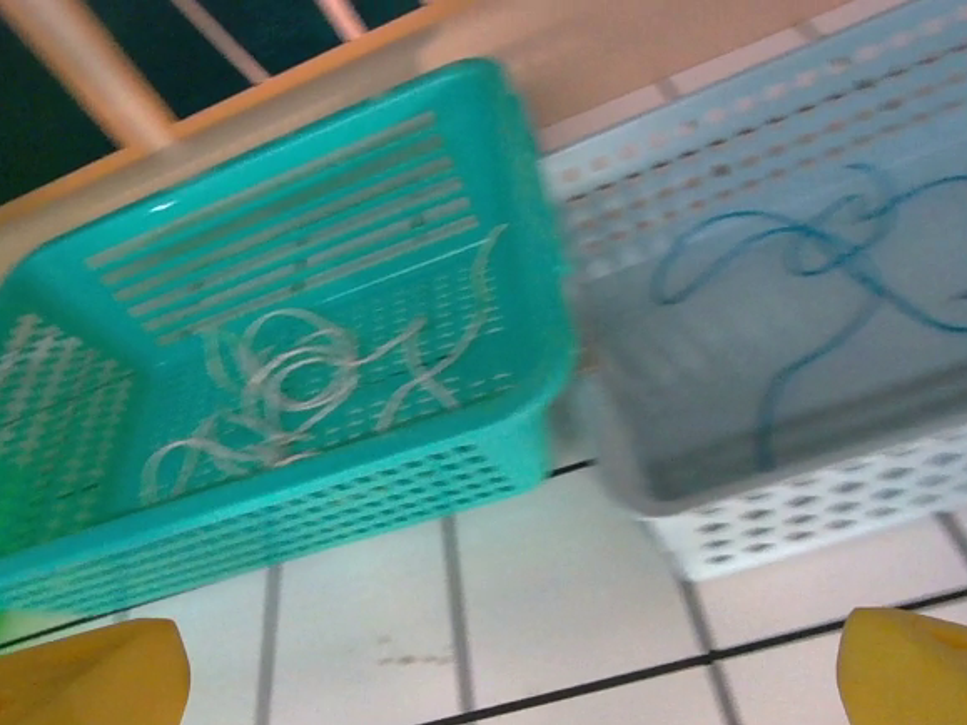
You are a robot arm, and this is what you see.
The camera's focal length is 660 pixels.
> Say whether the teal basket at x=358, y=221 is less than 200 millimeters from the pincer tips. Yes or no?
No
